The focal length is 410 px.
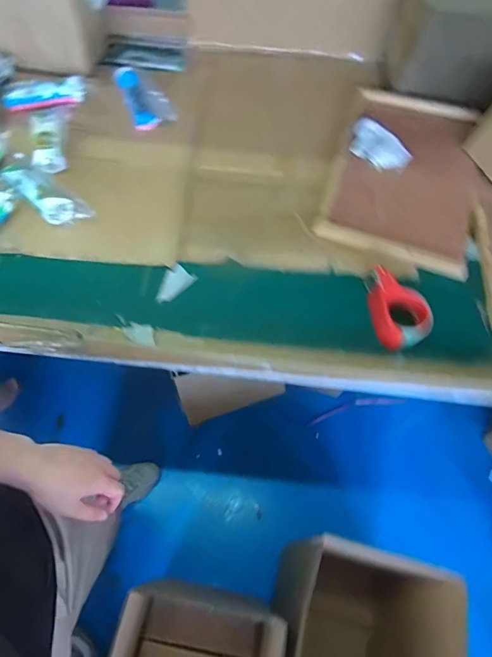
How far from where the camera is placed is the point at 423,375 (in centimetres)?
68.1

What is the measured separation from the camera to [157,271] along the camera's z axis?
2.496ft

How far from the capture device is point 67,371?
3.771ft

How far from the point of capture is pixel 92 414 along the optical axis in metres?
1.169

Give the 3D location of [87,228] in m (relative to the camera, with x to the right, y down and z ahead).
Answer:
(-0.320, -0.202, 0.822)

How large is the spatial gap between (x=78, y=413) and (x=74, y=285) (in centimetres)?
56.2

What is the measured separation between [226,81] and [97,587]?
139.6 centimetres

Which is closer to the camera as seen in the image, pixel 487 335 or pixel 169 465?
pixel 487 335

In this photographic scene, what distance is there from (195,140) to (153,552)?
1.105 m

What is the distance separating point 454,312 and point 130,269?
0.629 meters

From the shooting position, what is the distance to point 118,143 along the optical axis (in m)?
0.887

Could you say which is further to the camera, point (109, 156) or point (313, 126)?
point (313, 126)

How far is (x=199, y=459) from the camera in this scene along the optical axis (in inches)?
51.66

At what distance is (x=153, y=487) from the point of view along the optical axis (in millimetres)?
1285

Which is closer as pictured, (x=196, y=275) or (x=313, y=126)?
(x=196, y=275)

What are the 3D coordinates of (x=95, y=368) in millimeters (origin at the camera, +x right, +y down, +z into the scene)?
(-423, 113, 1149)

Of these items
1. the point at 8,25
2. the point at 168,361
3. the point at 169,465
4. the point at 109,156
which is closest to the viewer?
the point at 168,361

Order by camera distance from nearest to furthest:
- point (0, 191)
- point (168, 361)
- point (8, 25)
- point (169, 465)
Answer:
1. point (168, 361)
2. point (0, 191)
3. point (8, 25)
4. point (169, 465)

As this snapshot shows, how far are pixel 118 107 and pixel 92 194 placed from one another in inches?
9.27

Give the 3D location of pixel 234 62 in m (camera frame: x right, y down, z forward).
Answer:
(-0.030, -0.686, 1.052)

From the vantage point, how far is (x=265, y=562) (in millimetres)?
1132

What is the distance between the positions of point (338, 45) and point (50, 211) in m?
0.902

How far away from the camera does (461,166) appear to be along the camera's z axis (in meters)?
0.895
